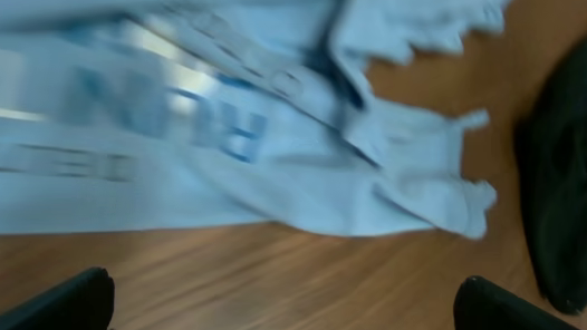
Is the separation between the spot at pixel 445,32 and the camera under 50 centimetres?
yep
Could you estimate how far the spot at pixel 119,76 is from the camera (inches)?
8 inches
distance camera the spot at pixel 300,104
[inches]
10 inches
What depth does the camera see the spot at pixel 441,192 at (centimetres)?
30 centimetres
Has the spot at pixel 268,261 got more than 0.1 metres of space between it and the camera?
yep
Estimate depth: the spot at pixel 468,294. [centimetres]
9 centimetres
